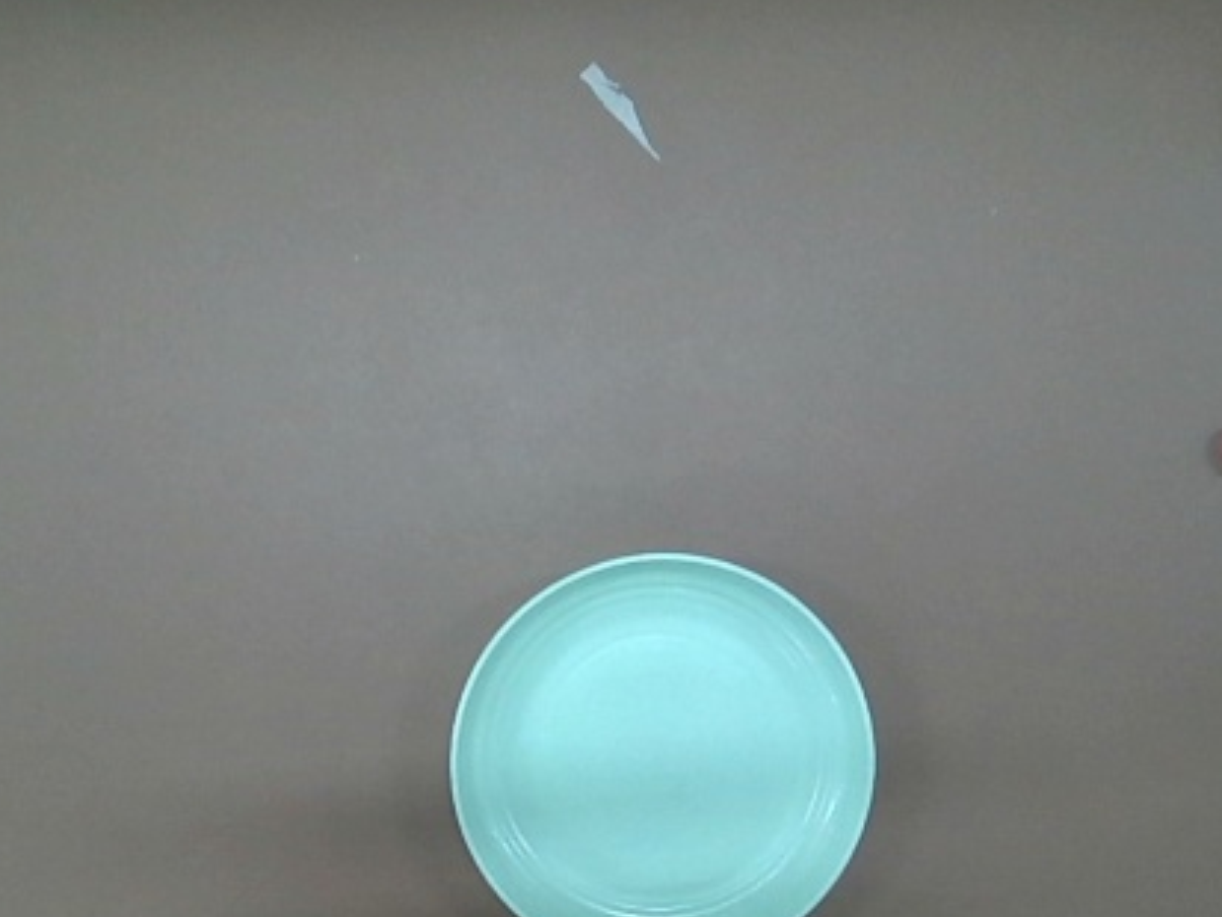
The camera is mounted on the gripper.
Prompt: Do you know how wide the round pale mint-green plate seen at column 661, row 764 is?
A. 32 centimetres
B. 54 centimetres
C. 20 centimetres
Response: C

